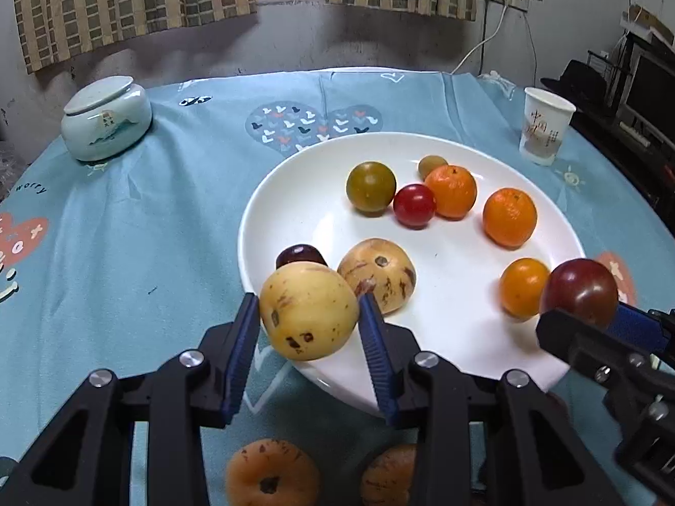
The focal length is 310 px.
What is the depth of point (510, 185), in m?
0.243
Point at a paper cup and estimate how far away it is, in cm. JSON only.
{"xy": [549, 114], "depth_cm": 26.4}
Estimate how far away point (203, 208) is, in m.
0.256
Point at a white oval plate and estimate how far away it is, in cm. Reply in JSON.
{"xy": [453, 314], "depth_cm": 17.6}
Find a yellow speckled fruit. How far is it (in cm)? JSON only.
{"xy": [308, 307], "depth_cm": 10.3}
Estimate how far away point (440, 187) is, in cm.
22.8
